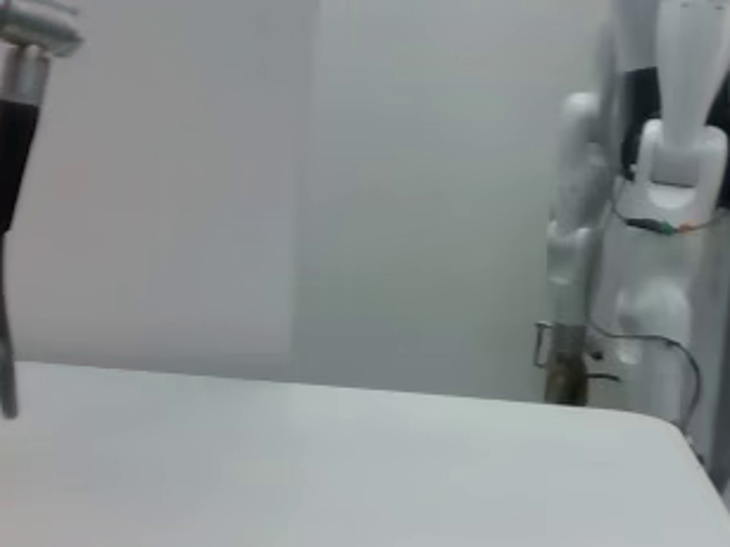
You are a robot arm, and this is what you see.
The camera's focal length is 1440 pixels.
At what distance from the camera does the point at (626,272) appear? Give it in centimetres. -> approx. 187.3 cm
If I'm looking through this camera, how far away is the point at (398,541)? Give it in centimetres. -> approx. 54.1 cm
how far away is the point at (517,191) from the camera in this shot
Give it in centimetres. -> approx. 252.3 cm
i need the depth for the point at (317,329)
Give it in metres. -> approx. 2.586 m
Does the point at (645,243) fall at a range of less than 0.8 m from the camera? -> no
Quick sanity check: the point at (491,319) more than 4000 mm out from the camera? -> no
